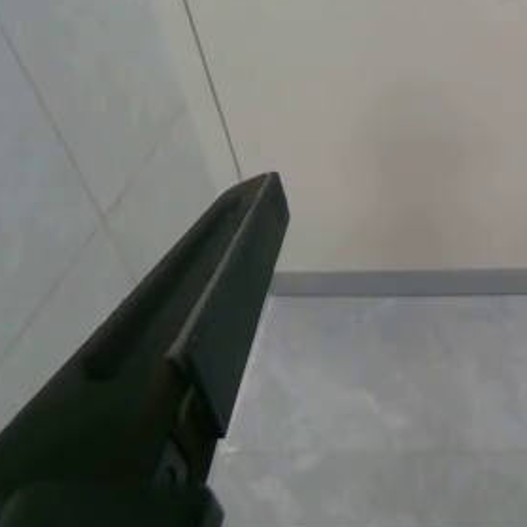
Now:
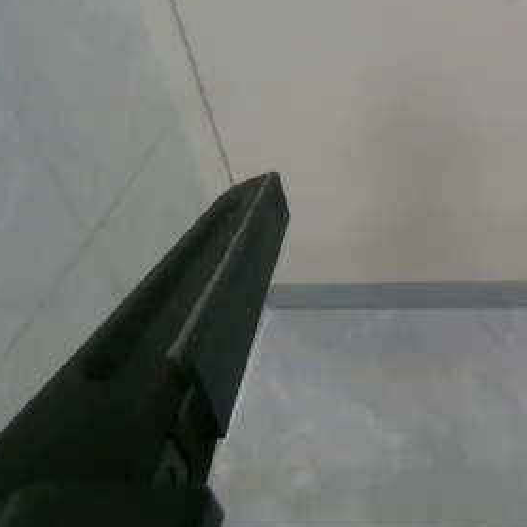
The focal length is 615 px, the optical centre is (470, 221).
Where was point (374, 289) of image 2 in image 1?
[376, 278]
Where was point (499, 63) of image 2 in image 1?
[499, 54]
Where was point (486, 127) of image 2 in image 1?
[486, 117]
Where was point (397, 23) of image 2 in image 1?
[400, 15]
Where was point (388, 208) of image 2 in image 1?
[390, 197]
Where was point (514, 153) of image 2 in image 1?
[513, 143]
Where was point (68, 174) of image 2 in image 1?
[82, 159]
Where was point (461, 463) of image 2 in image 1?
[462, 446]
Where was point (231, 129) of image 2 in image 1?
[237, 118]
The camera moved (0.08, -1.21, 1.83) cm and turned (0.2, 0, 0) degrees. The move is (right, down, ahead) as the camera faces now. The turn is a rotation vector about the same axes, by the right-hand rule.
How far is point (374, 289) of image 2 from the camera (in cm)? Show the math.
Match in image 1: (376, 278)
Lens distortion: small
Without the rotation = (376, 278) rotated by (-0.2, 0, 0) degrees = (376, 280)
Disparity in y = 280 − 289 = -9 px, too small to triangulate
Depth ≈ 96.7 cm
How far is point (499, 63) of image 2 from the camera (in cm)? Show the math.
Match in image 1: (499, 54)
Lens distortion: small
Without the rotation = (499, 54) rotated by (-0.2, 0, 0) degrees = (499, 56)
Disparity in y = 56 − 63 = -7 px, too small to triangulate
Depth ≈ 67.5 cm
